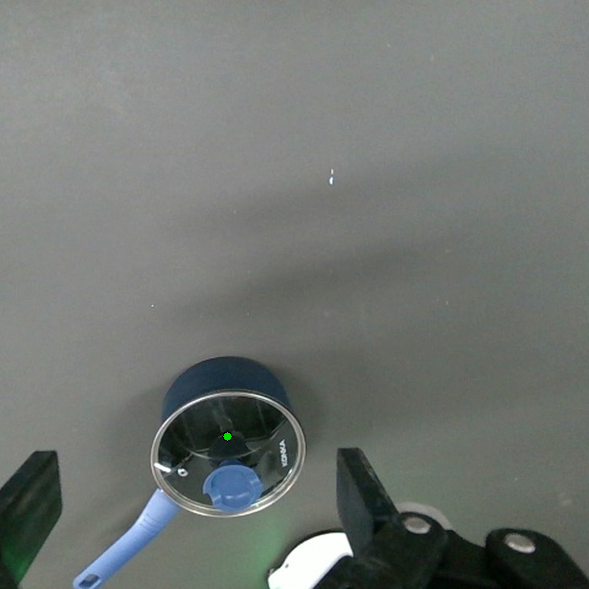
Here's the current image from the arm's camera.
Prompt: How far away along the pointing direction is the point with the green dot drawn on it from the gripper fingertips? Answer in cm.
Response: 36.7

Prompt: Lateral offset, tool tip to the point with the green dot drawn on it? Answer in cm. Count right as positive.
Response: 0.7

